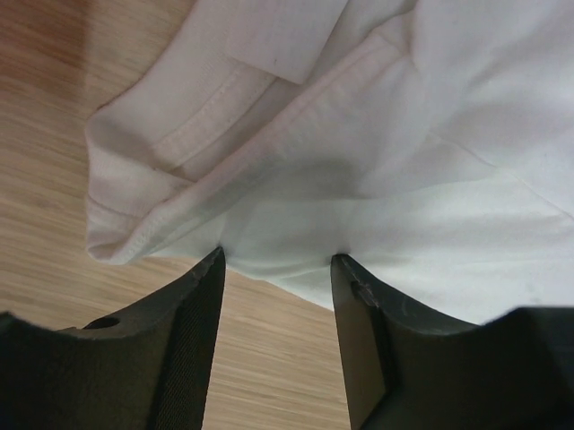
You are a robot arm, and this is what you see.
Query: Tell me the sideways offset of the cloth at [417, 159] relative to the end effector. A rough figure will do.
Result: Estimate: 5 cm to the right.
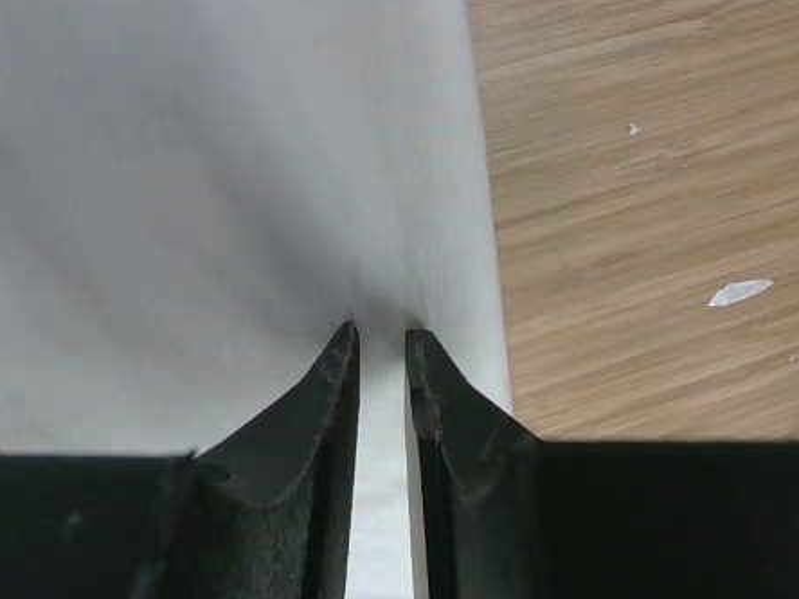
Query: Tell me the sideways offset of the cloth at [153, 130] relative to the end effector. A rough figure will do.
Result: Estimate: 4 cm to the left.
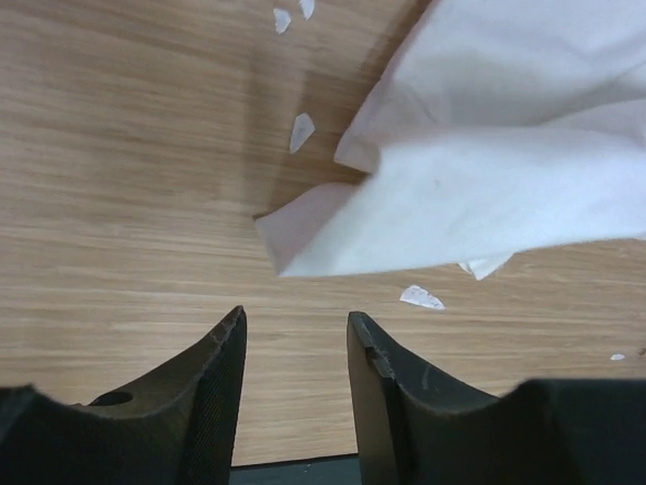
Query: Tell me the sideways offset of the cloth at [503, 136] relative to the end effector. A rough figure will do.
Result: Estimate: 7 cm to the right.
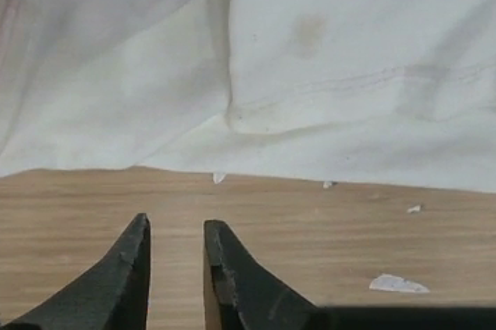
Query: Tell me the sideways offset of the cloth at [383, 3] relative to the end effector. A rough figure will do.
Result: Estimate: 7 cm to the right.
